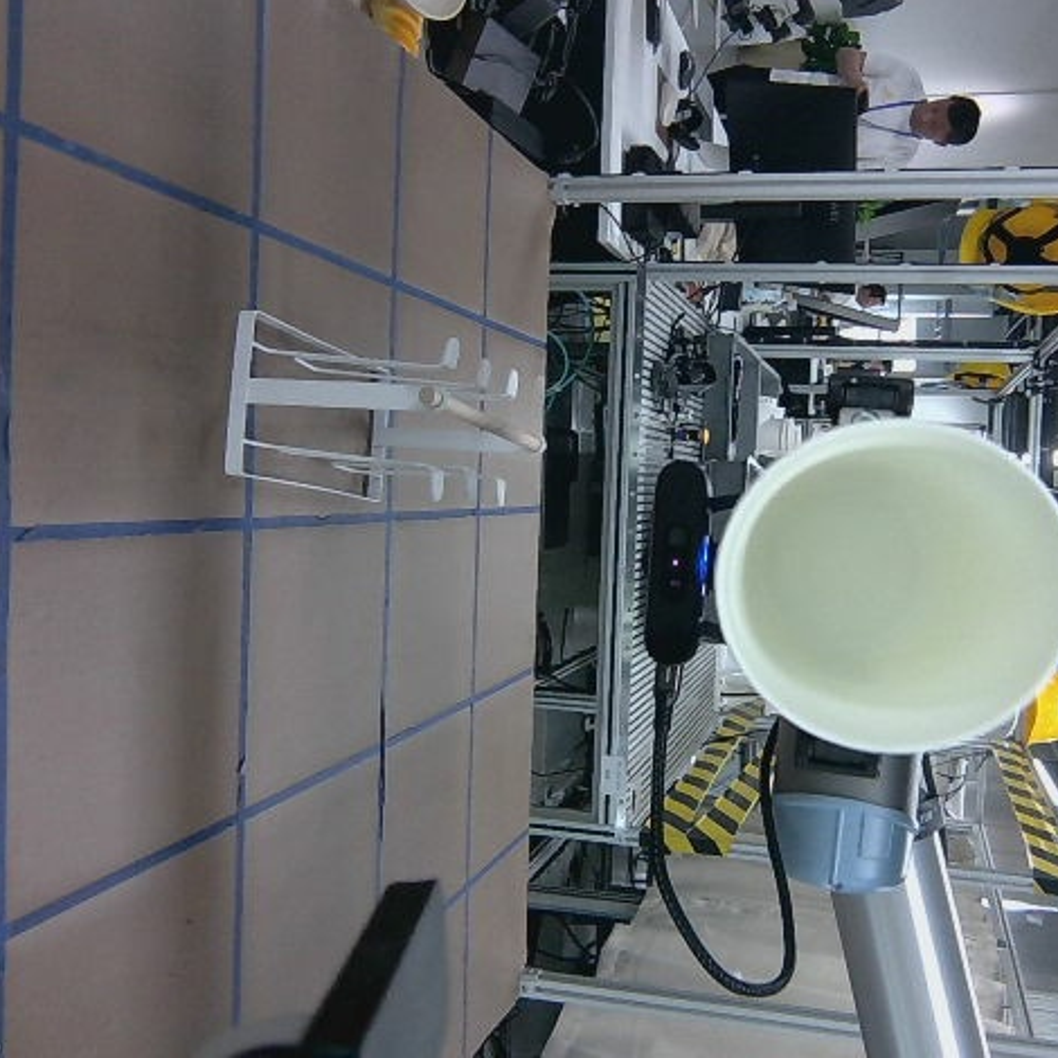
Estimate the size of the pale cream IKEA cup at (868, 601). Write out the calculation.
Physical size ≈ 11.1 cm
Edges: (744, 669), (1053, 502)
Apparent size = √((1053 - 744)² + (669 - 502)²) = 351 px
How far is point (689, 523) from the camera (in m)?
0.449
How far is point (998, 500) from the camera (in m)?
0.339
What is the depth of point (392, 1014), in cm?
12.0
